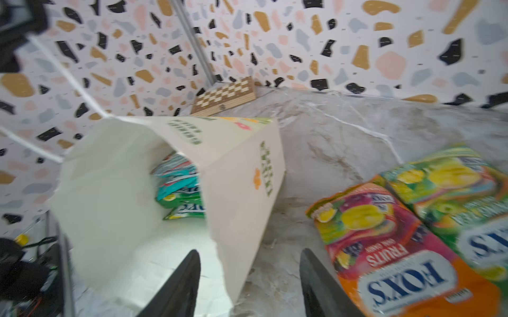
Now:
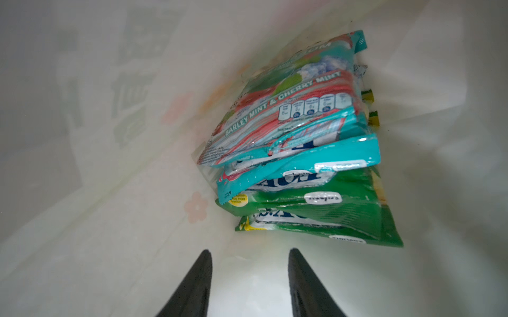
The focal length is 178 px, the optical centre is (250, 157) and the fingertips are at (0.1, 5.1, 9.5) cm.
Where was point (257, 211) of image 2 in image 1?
[179, 204]
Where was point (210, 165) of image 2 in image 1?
[158, 175]
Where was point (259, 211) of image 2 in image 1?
[180, 205]
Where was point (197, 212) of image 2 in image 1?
[142, 201]
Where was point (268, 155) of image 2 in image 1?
[189, 174]
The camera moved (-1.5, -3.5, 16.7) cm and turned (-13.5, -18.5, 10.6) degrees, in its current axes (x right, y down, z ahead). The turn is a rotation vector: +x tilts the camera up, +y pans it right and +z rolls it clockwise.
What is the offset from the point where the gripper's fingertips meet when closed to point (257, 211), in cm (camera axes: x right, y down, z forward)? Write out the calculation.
In image 1: (179, 204)
Lens distortion: small
Without the rotation = (179, 204) rotated by (13.5, 18.5, -10.6) degrees = (246, 165)
Shift in y = 165 - 211 = -46 px
Pixels from centre = 165 - 157 = 8 px
Depth = (focal length * move down - pixels from centre * move ahead) / shift = (178 * (-3.5) - 8 * 16.7) / (-46) = (-623 - 133.6) / (-46) = -756.6 / (-46) = 16.4 cm
Right of the camera: about 0.7 cm
Down from the camera: about 4.6 cm
From the fingertips = (right, down, depth) - fingertips = (0.7, 4.6, 16.4) - (0.1, 5.1, 9.5) = (0.6, -0.5, 6.9) cm
Between the fingers? no
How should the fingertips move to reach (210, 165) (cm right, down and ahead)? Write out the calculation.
In image 1: (158, 175)
Lens distortion: small, but non-square pixels can throw off triangulation
Depth by eye: about 17.2 cm
Right of the camera = (x - centre x) * depth / focal length = (210 - 250) * 17.2 / 178 = -3.9 cm
Down from the camera = (y - centre y) * depth / focal length = (165 - 157) * 17.2 / 178 = 0.8 cm
From the fingertips = (right, down, depth) - fingertips = (-3.9, 0.8, 17.2) - (0.1, 5.1, 9.5) = (-4.0, -4.3, 7.7) cm
Between the fingers? no
